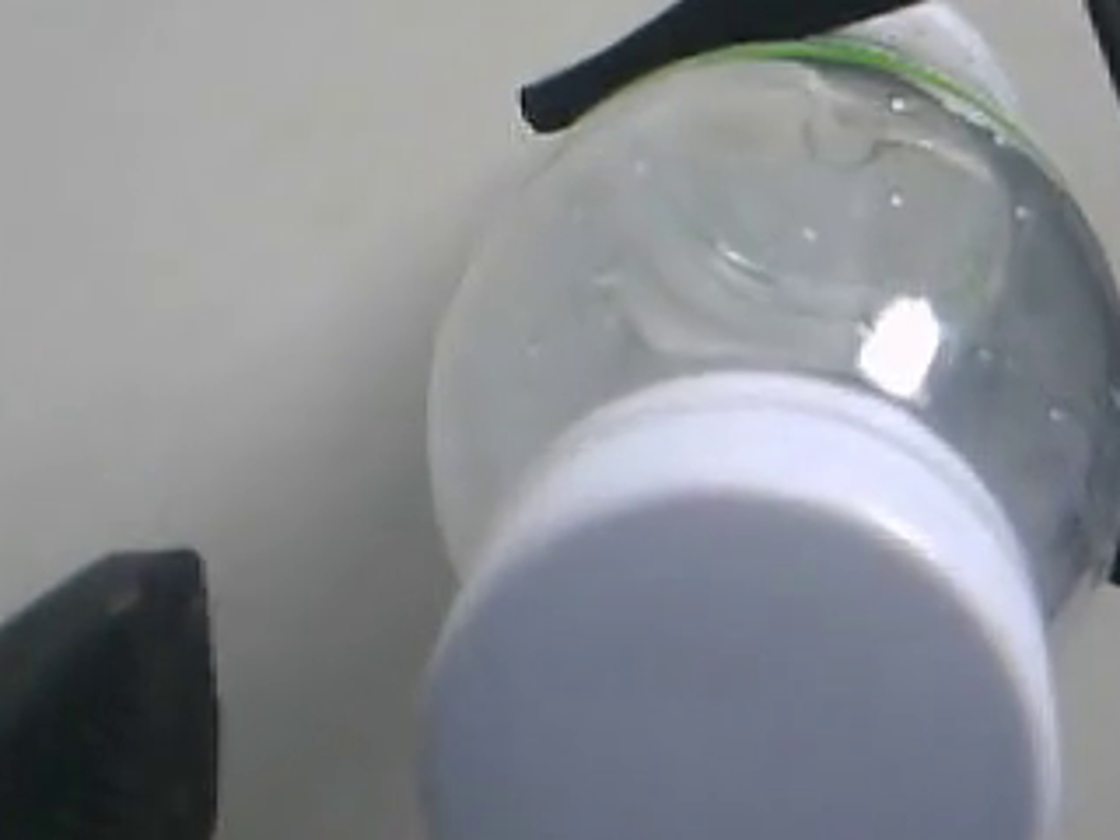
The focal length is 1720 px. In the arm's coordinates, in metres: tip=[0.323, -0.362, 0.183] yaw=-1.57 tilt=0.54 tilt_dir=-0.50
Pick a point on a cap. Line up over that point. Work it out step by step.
Cap: at (743, 782)
Going straight down, the gripper lands at: (776, 689)
Offset right in the picture ≈ -0.005 m
Offset up in the picture ≈ -0.004 m
Picture right, in the arm's axes = (cos(yaw), sin(yaw)) = (cos(-1.57), sin(-1.57)) = (0.001, -1.000)
Picture up, in the arm's axes = (-sin(yaw), cos(yaw)) = (1.000, 0.001)
Move = offset right × picture right + offset up × picture up = -0.005 × (0.001, -1.000) + (-0.004) × (1.000, 0.001) = (-0.004, 0.005) m
Target = tip + move = (0.323, -0.362) + (-0.004, 0.005) = (0.319, -0.357) m
Distance to move = √((-0.004)² + 0.005²) = 0.006 m
Lined up before moving (within 0.02 m)? 0.006 < 0.02, so yes
